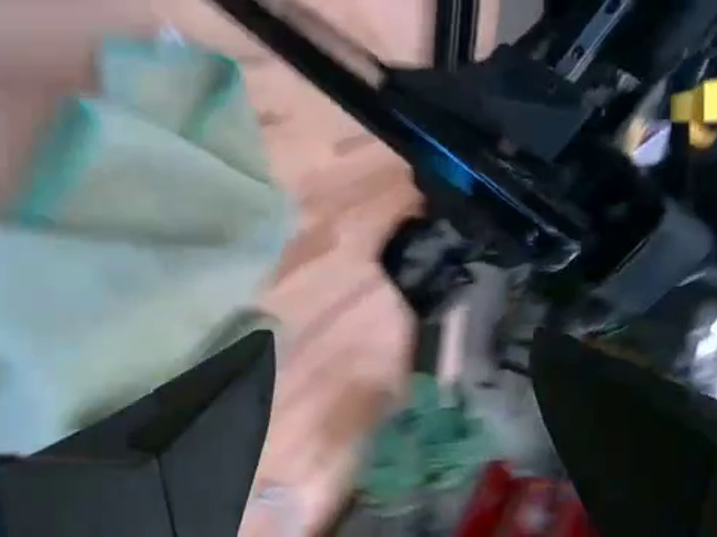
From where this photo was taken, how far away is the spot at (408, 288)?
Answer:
26.2 centimeters
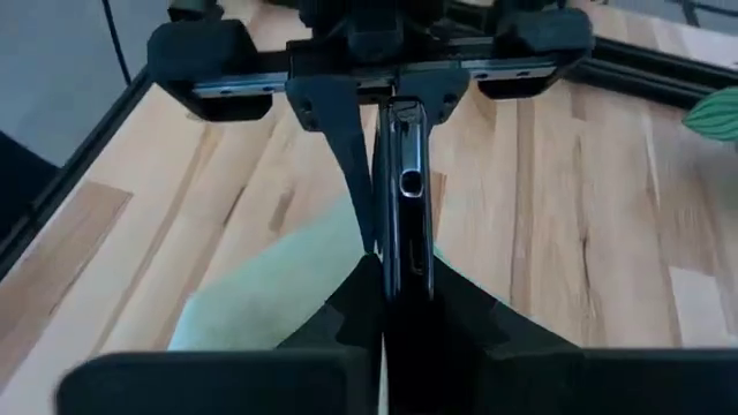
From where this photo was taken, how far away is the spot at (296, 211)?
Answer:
33.7 centimeters
